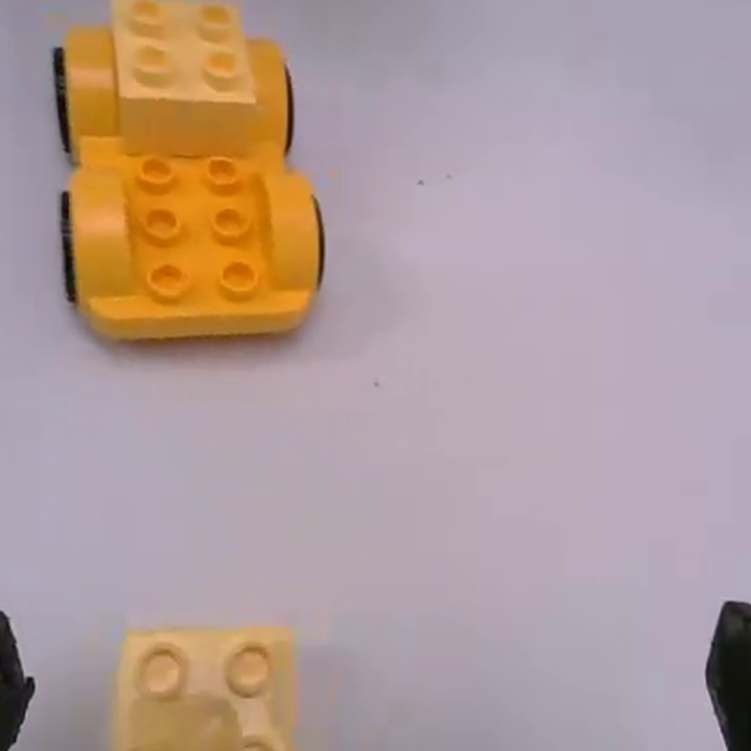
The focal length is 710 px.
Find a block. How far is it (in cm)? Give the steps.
Position in the image: (207, 695)
Endpoints: (114, 721), (295, 721)
Size in pixels = 295 - 114 = 181 px
Actual size ~ 3.2 cm
Depth = focal length * actual size / size in pixels = 710 * 3.2 / 181 = 12.6 cm
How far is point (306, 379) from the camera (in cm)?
18.4
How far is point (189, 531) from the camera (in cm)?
15.9
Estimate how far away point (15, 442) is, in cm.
15.9
